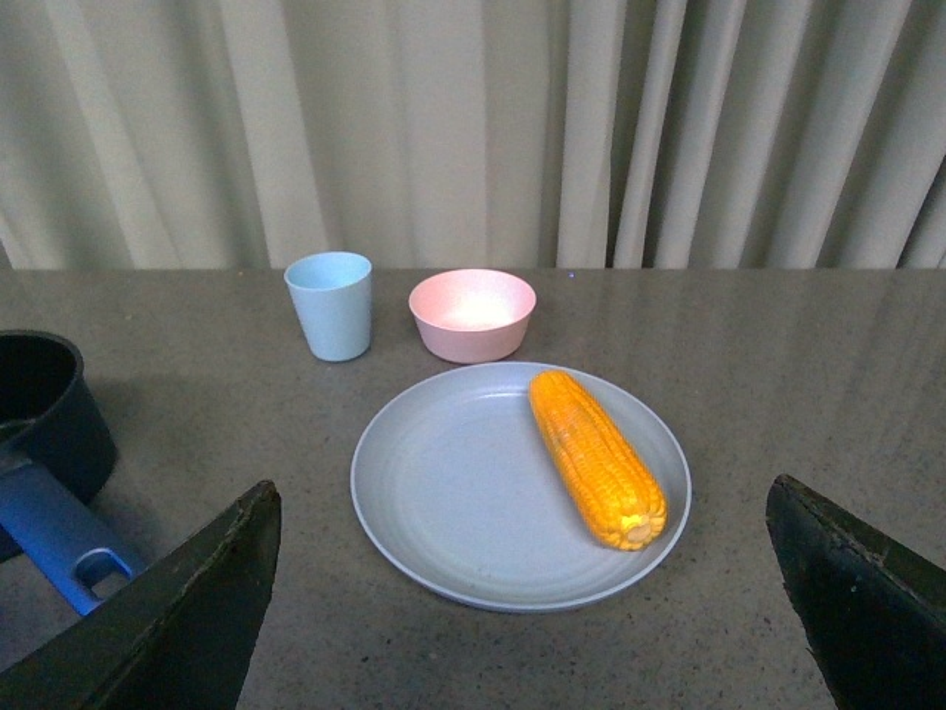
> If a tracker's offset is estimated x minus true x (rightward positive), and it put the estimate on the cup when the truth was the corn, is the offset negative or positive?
Negative
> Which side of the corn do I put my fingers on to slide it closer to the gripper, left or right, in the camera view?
Right
